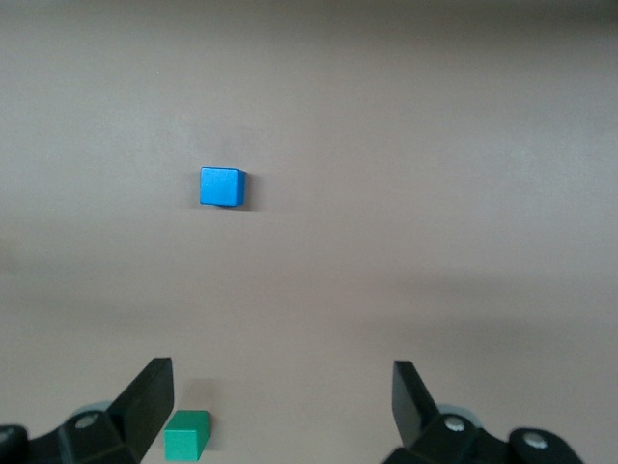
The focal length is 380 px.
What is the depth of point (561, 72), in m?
0.512
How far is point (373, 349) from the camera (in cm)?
55.8
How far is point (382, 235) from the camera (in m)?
0.541
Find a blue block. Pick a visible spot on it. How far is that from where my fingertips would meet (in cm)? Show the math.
Where the fingertips would meet: pixel (286, 369), depth ≈ 16.4 cm
Blue block: pixel (222, 186), depth ≈ 49.1 cm
Ahead = object depth - fingertip depth = 49.1 - 16.4 = 32.7 cm
Right of the fingertips ≈ -10.6 cm
Down from the fingertips ≈ -12.2 cm
Straight-line distance = √(ahead² + right² + down²) = √(32.7² + (-10.6)² + (-12.2)²) = 36.5 cm
